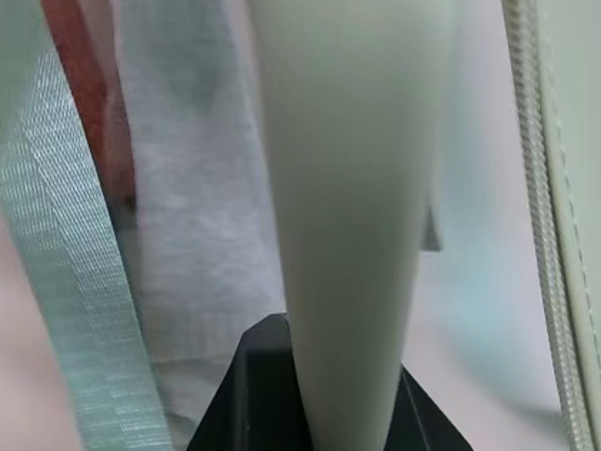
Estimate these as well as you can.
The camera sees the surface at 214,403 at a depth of 0.07 m.
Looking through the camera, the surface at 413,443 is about 0.06 m away.
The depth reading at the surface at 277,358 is 0.07 m.
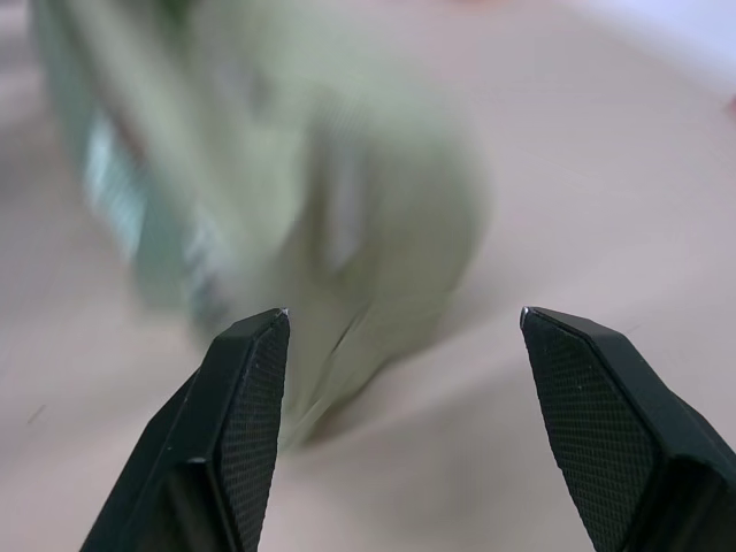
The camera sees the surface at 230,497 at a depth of 0.06 m.
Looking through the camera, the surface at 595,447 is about 0.07 m away.
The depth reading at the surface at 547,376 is 0.09 m.
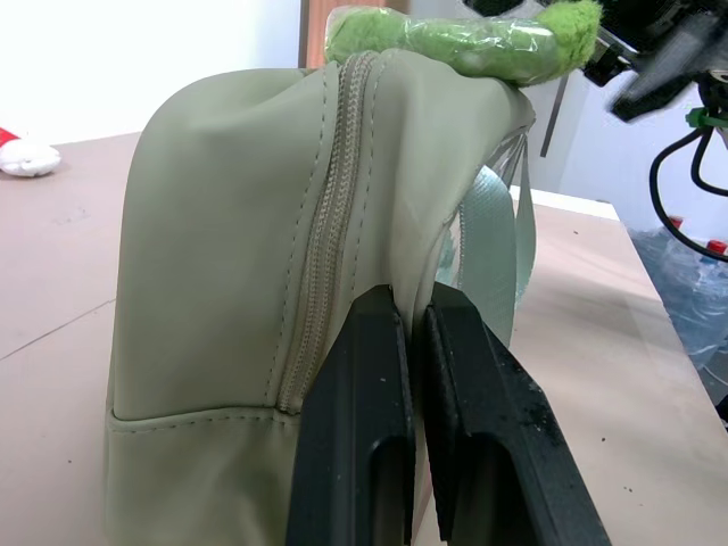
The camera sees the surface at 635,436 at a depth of 0.25 m.
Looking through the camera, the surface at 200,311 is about 0.10 m away.
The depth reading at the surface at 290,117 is 0.10 m.
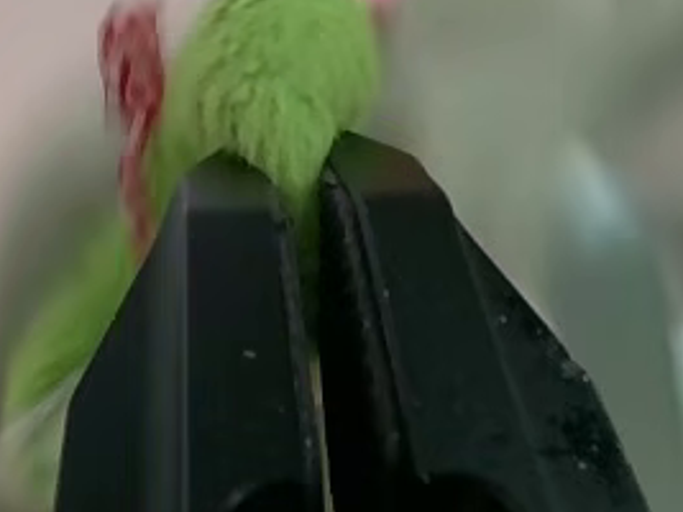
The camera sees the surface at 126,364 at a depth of 0.07 m.
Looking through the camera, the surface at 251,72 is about 0.09 m away.
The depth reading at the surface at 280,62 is 0.09 m.
